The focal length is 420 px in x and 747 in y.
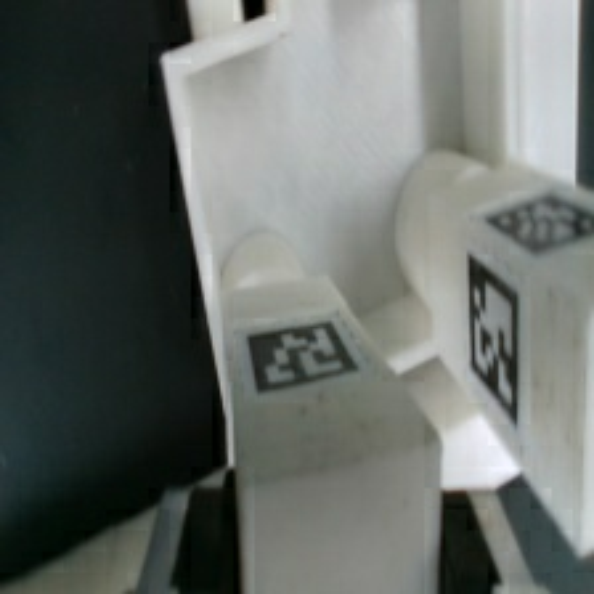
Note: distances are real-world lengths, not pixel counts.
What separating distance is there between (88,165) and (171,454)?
65 mm

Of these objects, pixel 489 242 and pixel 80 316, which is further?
pixel 80 316

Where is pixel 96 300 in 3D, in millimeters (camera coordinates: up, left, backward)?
(-2, 70, -144)

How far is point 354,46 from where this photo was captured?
144 mm

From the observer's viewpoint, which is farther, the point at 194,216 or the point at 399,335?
the point at 399,335

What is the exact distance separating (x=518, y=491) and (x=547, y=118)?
0.343 feet

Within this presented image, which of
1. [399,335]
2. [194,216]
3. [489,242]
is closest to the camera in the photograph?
[489,242]

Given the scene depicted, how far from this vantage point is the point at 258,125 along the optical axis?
0.470ft

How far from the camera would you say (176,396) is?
0.155 m

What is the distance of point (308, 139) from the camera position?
14.7 centimetres

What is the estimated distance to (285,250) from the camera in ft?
0.488

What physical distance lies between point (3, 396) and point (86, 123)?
0.061 m

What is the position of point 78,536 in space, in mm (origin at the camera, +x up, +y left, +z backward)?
(-52, 83, -157)

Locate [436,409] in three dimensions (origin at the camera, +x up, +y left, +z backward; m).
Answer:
(-0.023, -0.048, -0.148)

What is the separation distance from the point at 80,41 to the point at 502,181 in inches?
5.24

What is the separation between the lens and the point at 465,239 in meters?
0.126

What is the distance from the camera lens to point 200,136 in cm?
14.0

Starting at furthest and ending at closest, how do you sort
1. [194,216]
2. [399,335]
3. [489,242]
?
[399,335]
[194,216]
[489,242]

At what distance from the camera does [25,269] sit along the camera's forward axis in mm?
137

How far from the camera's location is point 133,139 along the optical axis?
0.137 metres

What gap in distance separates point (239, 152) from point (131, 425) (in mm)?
69
